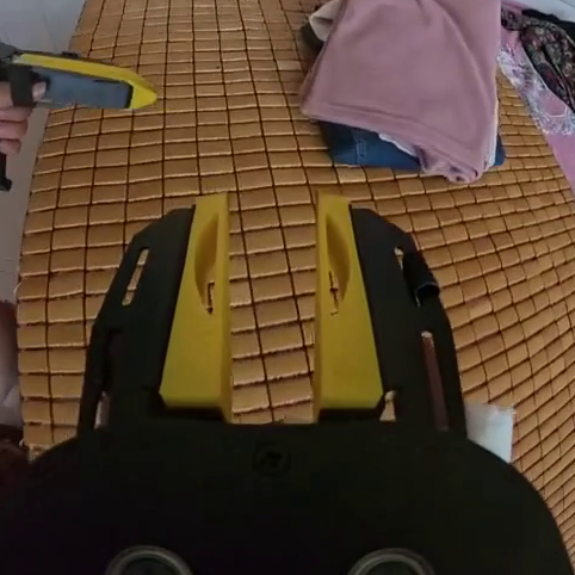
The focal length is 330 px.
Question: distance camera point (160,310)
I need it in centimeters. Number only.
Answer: 7.8

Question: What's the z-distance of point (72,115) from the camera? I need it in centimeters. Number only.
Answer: 31.5

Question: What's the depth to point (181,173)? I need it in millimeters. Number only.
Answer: 328

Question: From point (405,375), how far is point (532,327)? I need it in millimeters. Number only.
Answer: 423

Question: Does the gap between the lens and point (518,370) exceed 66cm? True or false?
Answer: False.

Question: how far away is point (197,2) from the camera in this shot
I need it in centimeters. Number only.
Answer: 39.4

